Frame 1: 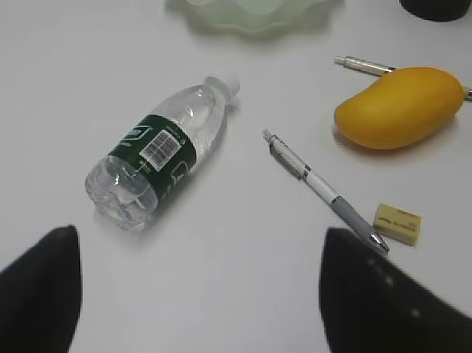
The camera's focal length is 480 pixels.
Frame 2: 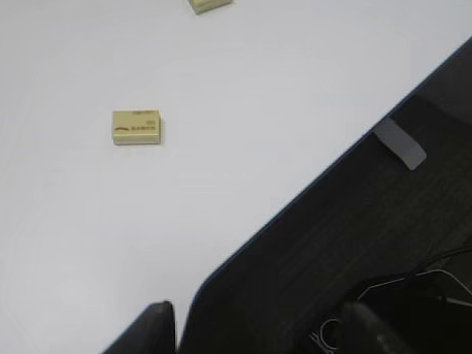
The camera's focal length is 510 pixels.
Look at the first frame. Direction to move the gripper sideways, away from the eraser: left.
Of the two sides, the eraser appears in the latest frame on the left.
